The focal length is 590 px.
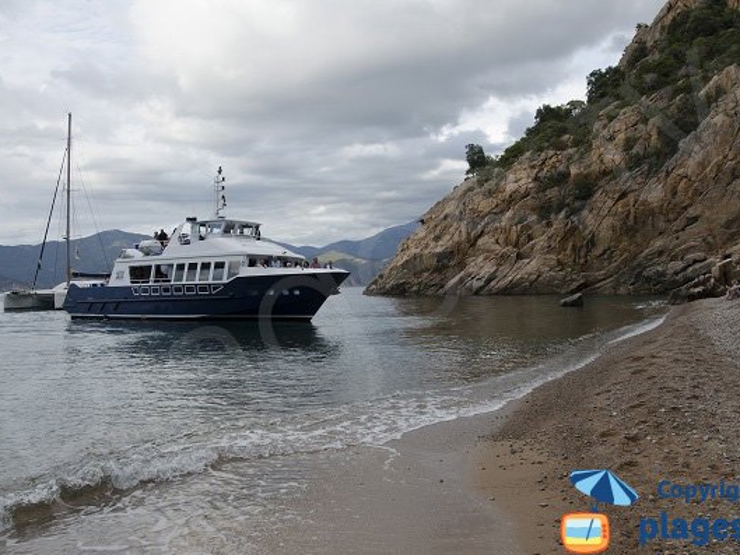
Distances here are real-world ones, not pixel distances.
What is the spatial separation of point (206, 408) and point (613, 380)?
1021cm

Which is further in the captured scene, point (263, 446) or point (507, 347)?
point (507, 347)

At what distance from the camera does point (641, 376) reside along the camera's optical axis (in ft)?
43.6

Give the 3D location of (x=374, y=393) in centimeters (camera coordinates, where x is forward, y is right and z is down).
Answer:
(1706, 12, 334)

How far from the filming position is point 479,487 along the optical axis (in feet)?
28.1

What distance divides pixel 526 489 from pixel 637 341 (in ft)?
52.4

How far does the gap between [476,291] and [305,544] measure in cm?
7012

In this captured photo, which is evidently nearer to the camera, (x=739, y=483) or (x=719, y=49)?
(x=739, y=483)

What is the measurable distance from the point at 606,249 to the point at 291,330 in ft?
151

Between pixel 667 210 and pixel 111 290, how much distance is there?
56470 mm

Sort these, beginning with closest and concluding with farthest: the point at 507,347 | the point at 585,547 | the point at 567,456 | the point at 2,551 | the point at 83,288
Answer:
1. the point at 585,547
2. the point at 2,551
3. the point at 567,456
4. the point at 507,347
5. the point at 83,288

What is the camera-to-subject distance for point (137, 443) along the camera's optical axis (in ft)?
41.0

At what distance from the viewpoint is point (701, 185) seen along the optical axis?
61720mm

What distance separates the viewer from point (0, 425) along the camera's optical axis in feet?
46.9

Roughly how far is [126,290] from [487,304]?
32257mm

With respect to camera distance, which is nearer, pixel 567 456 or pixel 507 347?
pixel 567 456

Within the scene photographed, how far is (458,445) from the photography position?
11.1 m

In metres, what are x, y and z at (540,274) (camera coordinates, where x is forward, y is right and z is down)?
(71.58, 20.54, -0.33)

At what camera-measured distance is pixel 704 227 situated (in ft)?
196

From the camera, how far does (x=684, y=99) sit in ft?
228

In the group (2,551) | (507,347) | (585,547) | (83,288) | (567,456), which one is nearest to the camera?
(585,547)

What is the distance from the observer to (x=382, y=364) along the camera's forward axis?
75.8ft

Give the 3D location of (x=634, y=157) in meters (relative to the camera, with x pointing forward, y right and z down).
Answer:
(70.99, 31.54, -14.35)
